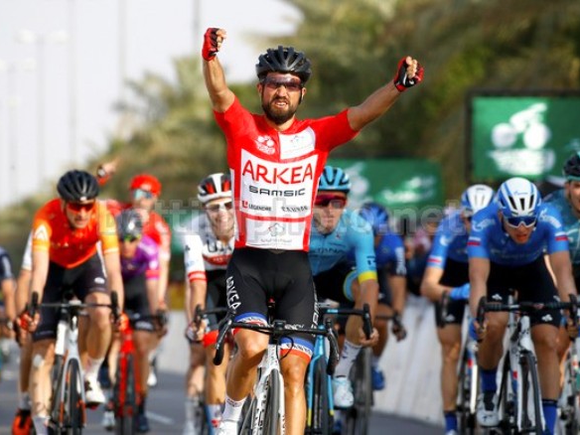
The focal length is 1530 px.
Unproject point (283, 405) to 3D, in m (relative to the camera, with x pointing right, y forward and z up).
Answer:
(-0.03, 8.14, -1.00)

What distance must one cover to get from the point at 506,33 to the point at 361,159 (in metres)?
8.38

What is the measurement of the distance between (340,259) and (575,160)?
6.75 ft

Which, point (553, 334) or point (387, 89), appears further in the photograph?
point (553, 334)

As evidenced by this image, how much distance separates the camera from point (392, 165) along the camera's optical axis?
110 feet

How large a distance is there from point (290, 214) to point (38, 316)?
3.10m

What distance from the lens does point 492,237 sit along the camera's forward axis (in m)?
10.8

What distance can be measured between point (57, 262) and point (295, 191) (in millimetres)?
3975

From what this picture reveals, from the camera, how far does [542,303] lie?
10.3 m

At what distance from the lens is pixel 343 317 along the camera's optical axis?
12629 mm

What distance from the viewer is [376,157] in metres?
36.5

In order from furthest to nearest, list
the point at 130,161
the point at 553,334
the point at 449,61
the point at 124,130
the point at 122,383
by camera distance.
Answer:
the point at 124,130 → the point at 130,161 → the point at 449,61 → the point at 122,383 → the point at 553,334

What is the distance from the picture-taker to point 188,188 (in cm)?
4345

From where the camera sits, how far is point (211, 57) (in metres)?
8.45

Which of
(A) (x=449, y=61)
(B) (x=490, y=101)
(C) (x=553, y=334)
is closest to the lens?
(C) (x=553, y=334)

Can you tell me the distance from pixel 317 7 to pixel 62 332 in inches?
1029

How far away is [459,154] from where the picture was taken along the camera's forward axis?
28685 mm

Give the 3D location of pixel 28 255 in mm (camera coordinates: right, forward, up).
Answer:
(-2130, 12427, -311)

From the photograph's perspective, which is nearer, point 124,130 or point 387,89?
point 387,89

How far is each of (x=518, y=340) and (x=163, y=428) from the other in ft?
19.1

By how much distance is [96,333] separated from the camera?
11.7m

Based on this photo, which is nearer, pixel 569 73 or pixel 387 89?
pixel 387 89

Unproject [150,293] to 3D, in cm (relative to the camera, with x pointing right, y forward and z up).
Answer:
(-128, 1405, -70)
